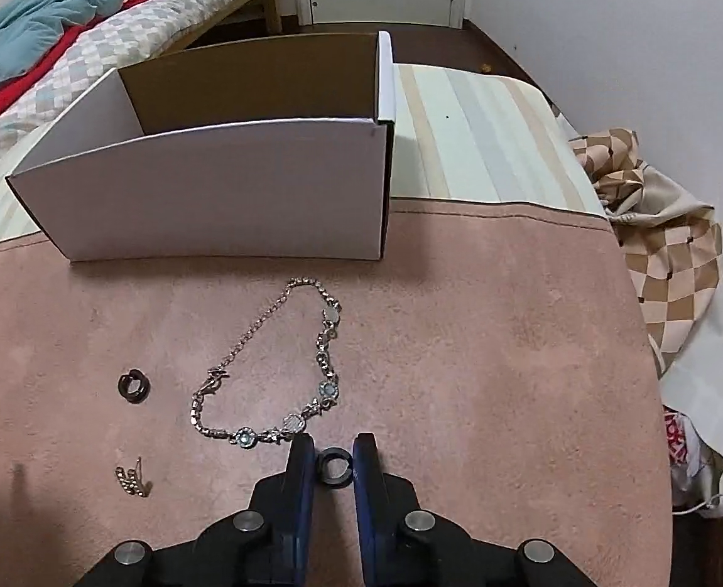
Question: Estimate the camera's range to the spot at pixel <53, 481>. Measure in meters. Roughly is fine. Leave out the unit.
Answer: 0.11

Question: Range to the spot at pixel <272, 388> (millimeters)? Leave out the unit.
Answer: 137

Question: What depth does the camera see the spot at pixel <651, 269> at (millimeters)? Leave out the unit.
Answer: 506

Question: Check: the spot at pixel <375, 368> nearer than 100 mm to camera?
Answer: Nope

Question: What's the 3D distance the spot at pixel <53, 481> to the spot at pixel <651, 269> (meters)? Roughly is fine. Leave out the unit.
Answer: 0.74

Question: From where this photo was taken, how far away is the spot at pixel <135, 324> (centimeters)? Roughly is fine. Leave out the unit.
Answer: 15

